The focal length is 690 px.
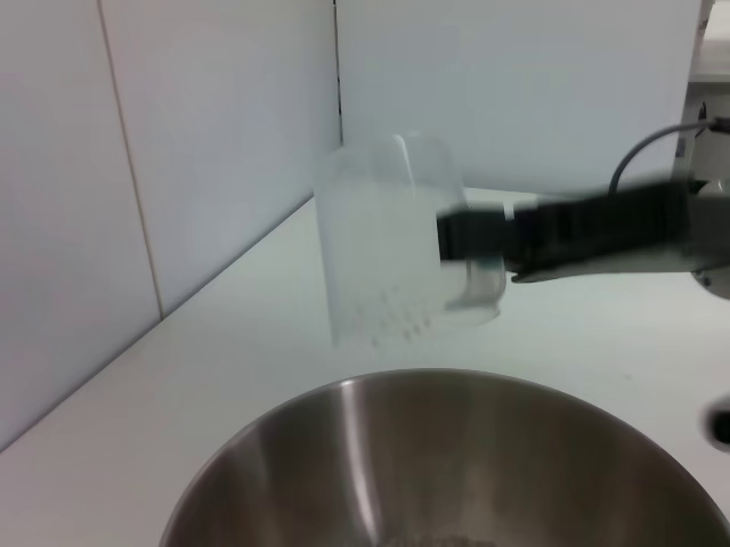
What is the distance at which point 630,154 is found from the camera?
77.0cm

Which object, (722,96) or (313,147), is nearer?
(313,147)

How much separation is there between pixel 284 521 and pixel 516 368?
9.25 inches

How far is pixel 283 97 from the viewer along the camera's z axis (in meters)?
0.748

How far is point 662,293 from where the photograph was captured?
23.52 inches

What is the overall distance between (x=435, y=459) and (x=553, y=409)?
0.068 meters

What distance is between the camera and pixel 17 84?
43.4 centimetres

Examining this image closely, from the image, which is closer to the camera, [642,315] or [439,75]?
[642,315]

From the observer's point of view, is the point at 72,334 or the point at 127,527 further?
the point at 72,334

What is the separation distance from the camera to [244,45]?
663mm

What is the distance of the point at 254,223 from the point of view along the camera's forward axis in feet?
2.405

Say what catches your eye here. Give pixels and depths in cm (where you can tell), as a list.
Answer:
- cup (382,256)
- bowl (456,457): 36.4 cm

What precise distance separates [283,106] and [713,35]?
1.420 m

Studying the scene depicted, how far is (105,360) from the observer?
21.55 inches

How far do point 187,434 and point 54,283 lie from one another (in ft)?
0.467

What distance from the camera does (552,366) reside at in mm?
512

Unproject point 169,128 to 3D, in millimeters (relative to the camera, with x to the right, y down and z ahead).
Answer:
(-155, -123, 577)

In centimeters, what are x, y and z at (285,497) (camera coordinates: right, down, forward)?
(-3.5, 10.8, 34.0)
